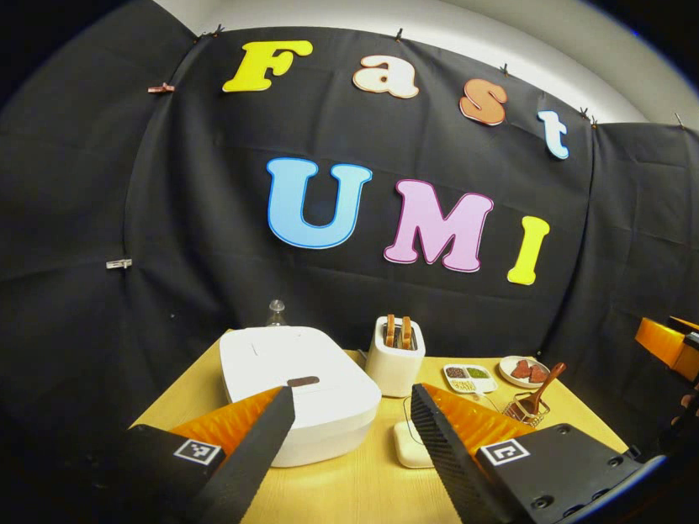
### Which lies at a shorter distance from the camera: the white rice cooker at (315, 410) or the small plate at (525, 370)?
the white rice cooker

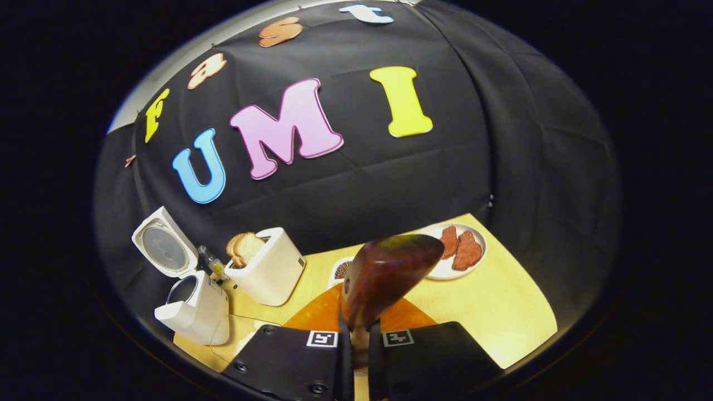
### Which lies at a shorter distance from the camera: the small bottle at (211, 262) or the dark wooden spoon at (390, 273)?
the dark wooden spoon

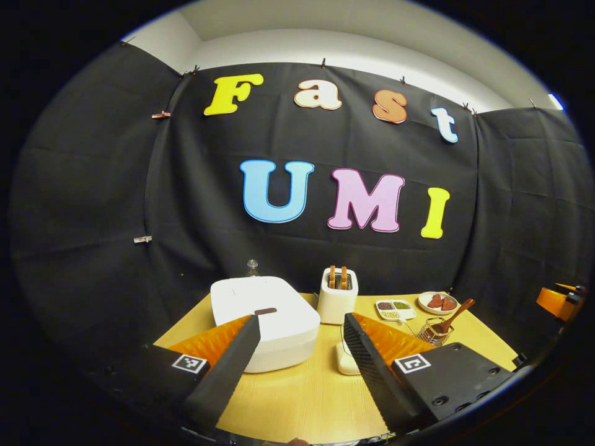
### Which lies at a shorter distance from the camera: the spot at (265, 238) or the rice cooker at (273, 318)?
the rice cooker at (273, 318)

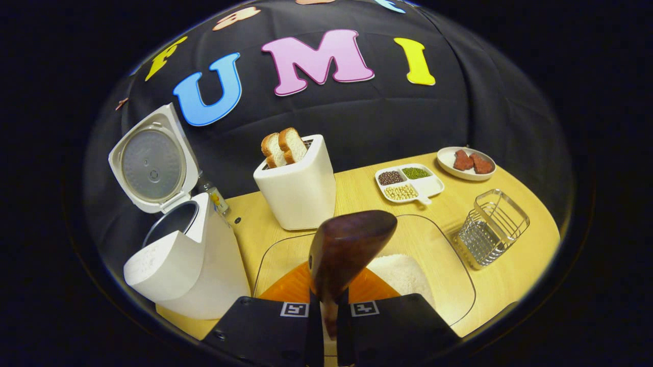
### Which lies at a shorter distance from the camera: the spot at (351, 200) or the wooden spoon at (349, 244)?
the wooden spoon at (349, 244)

